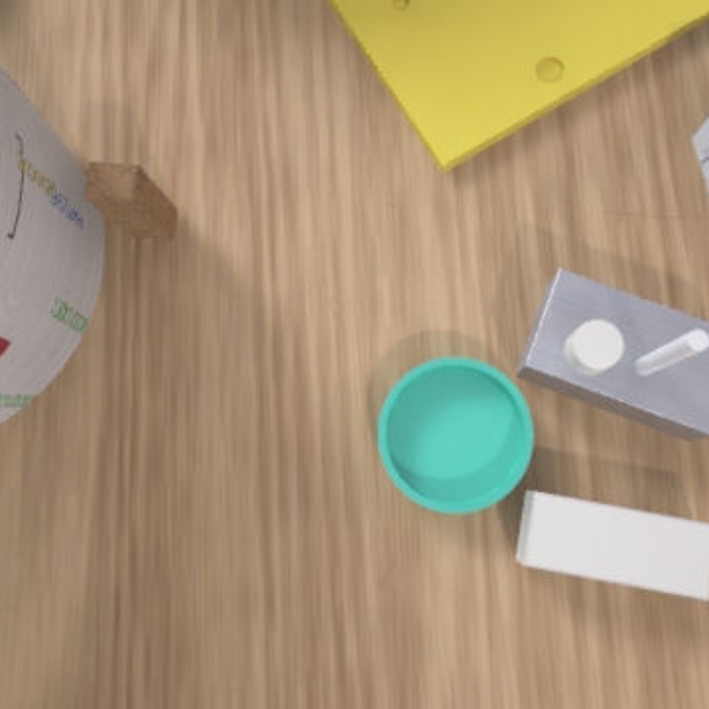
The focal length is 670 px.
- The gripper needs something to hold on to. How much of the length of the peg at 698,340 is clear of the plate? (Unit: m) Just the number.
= 0.06
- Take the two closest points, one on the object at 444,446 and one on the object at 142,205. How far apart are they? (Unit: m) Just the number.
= 0.14
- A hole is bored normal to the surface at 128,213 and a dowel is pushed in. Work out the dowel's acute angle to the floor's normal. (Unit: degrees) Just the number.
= 90
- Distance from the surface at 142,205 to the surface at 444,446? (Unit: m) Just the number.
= 0.17
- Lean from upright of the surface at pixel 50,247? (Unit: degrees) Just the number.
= 4
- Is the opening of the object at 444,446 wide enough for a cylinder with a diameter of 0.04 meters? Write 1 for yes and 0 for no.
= 1
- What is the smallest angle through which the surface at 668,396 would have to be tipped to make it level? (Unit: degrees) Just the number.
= 0
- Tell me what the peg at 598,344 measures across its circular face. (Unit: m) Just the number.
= 0.02
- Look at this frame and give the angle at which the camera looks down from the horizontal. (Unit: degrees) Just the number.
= 79
